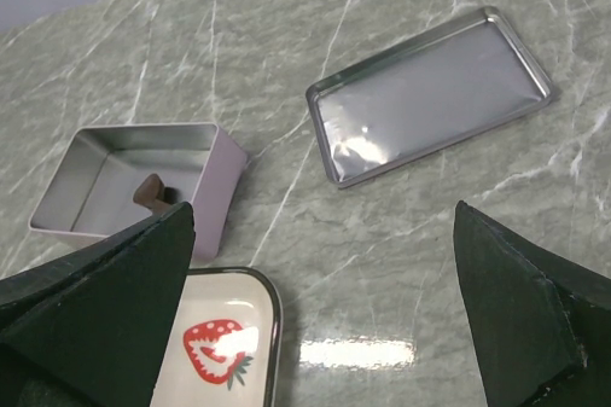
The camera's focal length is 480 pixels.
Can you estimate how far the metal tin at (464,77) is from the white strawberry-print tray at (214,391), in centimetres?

32.0

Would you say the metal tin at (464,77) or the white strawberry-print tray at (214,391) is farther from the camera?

metal tin

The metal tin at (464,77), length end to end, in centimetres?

19.6

